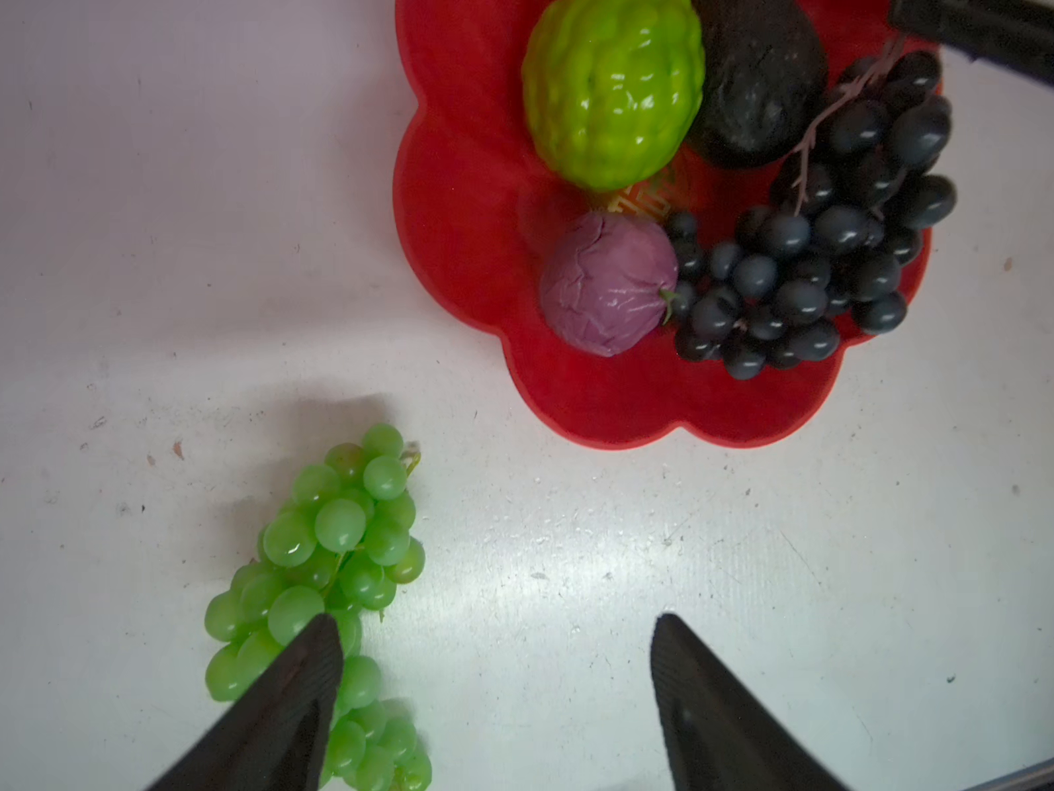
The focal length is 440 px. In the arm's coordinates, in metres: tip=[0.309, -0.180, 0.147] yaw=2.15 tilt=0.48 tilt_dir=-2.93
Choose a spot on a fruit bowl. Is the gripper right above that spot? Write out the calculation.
Fruit bowl: at (459, 206)
Where the gripper would land: (443, 488)
Error right in the image ≈ 0.005 m
Error up in the image ≈ 0.125 m
Image right, in the arm's axes = (cos(yaw), sin(yaw)) = (cos(2.15), sin(2.15)) = (-0.547, 0.837)
Image up, in the arm's axes = (-sin(yaw), cos(yaw)) = (-0.837, -0.547)
Move = error right × image right + error up × image up = 0.005 × (-0.547, 0.837) + 0.125 × (-0.837, -0.547) = (-0.107, -0.064) m
Goal = tip + move = (0.309, -0.180) + (-0.107, -0.064) = (0.202, -0.244) m
Length of the move = √((-0.107)² + (-0.064)²) = 0.125 m
Lined up (within 0.02 m)? 0.125 ≥ 0.02, so no
